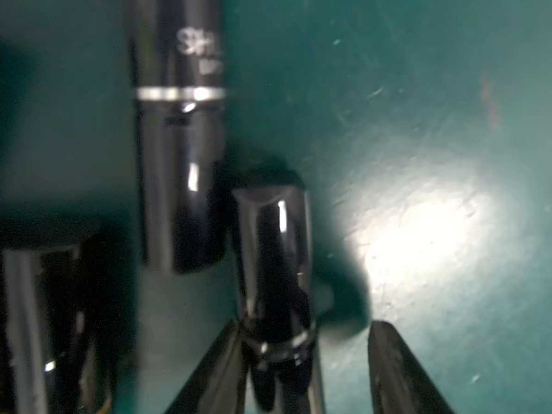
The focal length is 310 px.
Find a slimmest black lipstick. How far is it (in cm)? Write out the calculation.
Location: (186, 126)
Edges: (135, 84), (222, 77)
Size in the image = √((222 − 135)² + (84 − 77)²) = 87 px
True size ≈ 1.8 cm
Depth = focal length × true size / size in the image = 310 × 1.8 / 87 = 6.4 cm
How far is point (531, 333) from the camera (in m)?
0.111
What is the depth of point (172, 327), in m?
0.093
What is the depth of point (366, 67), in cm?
8.4
